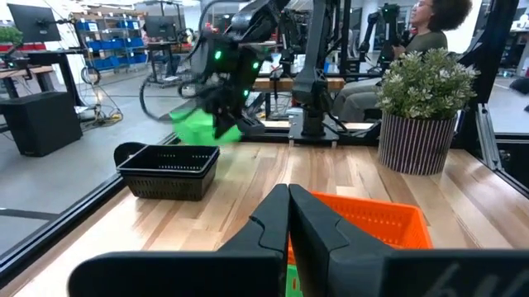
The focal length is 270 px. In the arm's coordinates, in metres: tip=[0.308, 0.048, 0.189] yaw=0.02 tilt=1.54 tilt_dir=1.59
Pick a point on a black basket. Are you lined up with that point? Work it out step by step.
Black basket: pixel (168, 172)
Spot straight below the gripper: below the image
Offset right in the image ≈ -0.180 m
Offset up in the image ≈ 0.305 m
Image right, in the arm's axes = (cos(yaw), sin(yaw)) = (cos(0.02), sin(0.02)) = (1.000, 0.020)
Image up, in the arm's axes = (-sin(yaw), cos(yaw)) = (-0.020, 1.000)
Move = offset right × image right + offset up × image up = -0.180 × (1.000, 0.020) + 0.305 × (-0.020, 1.000) = (-0.186, 0.301) m
Target = tip + move = (0.308, 0.048) + (-0.186, 0.301) = (0.122, 0.349) m
Length of the move = √((-0.186)² + 0.301²) = 0.354 m
Lined up (within 0.02 m)? 0.354 ≥ 0.02, so no
